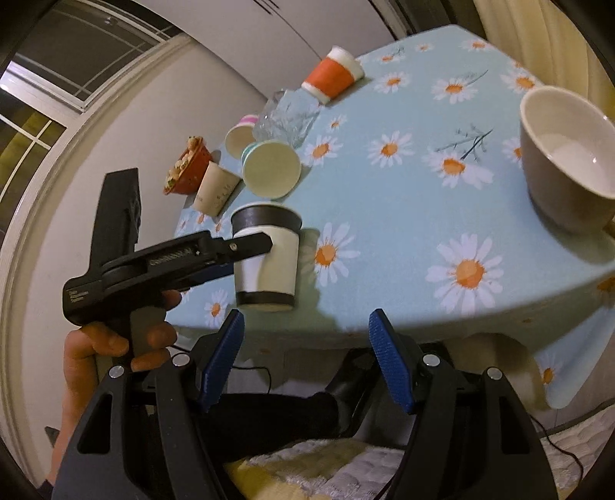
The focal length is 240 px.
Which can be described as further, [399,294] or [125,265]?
[399,294]

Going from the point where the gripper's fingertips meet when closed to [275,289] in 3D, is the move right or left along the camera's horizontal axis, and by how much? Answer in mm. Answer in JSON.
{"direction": "left", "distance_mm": 25}

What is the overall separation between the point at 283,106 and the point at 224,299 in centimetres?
29.5

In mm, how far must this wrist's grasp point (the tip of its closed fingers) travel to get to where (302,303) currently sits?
95

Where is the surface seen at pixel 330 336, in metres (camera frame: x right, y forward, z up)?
(0.024, 0.203, -0.072)

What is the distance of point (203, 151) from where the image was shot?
521 mm

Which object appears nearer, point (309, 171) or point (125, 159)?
point (309, 171)

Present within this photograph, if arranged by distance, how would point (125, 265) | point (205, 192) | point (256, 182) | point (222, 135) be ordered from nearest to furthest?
1. point (125, 265)
2. point (256, 182)
3. point (205, 192)
4. point (222, 135)

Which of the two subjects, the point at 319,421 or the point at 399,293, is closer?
the point at 399,293

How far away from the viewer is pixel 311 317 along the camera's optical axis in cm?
21.1

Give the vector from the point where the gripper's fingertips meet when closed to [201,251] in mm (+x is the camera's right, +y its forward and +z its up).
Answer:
(-64, 5, 39)

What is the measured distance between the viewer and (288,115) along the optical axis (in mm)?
309

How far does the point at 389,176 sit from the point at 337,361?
541mm

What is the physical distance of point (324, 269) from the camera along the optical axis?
0.22 m

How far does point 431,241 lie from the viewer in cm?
16.6

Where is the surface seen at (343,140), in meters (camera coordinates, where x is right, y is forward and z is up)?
(0.050, 0.274, 0.147)

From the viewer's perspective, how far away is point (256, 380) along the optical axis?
0.76m

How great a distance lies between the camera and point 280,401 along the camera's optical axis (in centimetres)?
41.3

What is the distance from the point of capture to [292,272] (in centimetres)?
21.5

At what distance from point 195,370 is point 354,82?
0.42 meters

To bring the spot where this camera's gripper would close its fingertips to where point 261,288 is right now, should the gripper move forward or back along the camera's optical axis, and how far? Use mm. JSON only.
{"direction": "forward", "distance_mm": 64}

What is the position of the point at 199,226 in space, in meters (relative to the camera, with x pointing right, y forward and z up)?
(-0.220, 0.457, 0.061)

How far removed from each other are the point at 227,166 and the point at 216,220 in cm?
16.1

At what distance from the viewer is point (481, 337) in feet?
1.30

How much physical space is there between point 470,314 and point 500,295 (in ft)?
0.09

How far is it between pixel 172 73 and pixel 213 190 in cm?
113.5

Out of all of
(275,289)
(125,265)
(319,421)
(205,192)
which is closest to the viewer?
(125,265)
